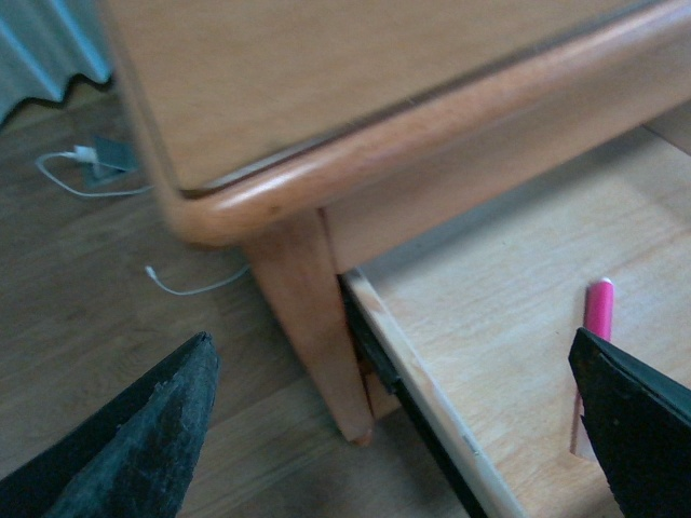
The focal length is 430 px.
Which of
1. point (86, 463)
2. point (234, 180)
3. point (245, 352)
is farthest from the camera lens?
point (245, 352)

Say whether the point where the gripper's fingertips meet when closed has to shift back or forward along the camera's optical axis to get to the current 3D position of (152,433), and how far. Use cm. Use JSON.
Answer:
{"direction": "back", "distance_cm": 2.6}

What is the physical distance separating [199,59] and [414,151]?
0.119m

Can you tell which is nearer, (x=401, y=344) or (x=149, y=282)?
(x=401, y=344)

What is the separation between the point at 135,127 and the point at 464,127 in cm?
14.2

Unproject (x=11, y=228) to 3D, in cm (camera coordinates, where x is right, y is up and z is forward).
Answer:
(-73.1, 8.1, 93.3)

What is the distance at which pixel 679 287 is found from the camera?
32.0cm

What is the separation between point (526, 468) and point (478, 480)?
65 millimetres

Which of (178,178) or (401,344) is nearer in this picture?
(178,178)

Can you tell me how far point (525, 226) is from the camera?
1.223 feet

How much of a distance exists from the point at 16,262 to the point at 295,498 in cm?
75.1

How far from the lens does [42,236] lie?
0.908 meters

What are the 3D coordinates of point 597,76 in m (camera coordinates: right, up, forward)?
(0.114, 0.086, 0.193)

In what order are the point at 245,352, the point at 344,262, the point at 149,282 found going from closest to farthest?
the point at 344,262
the point at 245,352
the point at 149,282

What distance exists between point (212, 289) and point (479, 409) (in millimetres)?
592

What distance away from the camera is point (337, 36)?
8.06 inches

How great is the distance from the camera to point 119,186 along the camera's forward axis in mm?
969

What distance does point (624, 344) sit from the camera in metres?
0.300

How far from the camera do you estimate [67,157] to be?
41.23 inches

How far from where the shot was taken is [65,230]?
91.0 centimetres

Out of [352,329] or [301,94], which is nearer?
[301,94]

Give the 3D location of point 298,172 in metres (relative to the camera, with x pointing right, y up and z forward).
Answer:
(-0.017, 0.034, 0.158)

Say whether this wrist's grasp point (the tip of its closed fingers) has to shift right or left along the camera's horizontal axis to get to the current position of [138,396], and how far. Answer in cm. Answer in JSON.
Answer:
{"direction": "left", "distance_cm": 4.5}

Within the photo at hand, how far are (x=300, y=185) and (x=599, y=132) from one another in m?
0.202

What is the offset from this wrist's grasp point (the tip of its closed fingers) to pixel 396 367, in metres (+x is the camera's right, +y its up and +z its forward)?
(0.022, -0.040, 0.156)

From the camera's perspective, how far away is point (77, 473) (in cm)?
6.1

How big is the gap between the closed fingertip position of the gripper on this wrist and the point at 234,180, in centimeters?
8.9
